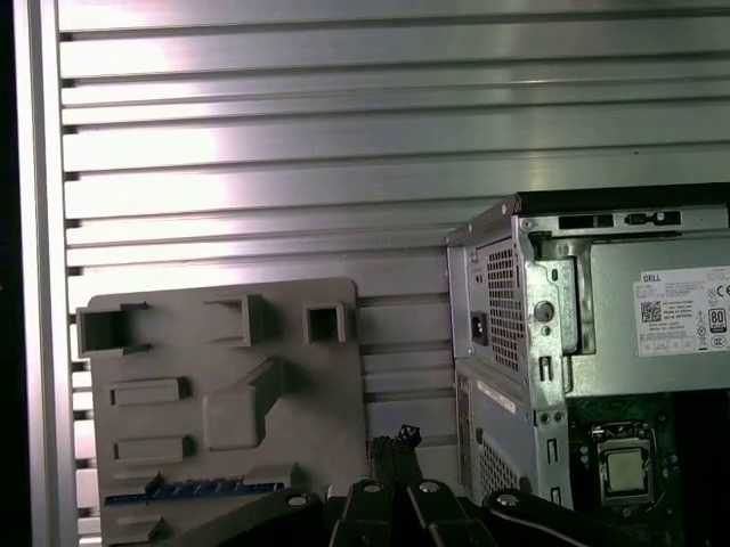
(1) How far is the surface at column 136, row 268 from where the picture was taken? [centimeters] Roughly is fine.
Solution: 37 centimeters, roughly.
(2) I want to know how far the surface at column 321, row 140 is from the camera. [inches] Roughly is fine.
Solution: The depth is 15 inches.
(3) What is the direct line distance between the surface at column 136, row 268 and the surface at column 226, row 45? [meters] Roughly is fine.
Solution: Somewhere around 0.20 meters.
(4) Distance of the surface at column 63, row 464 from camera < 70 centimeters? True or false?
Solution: true
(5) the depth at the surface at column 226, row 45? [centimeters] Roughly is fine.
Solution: That's 38 centimeters.
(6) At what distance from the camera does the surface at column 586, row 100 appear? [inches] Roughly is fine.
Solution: Looks like 15 inches.
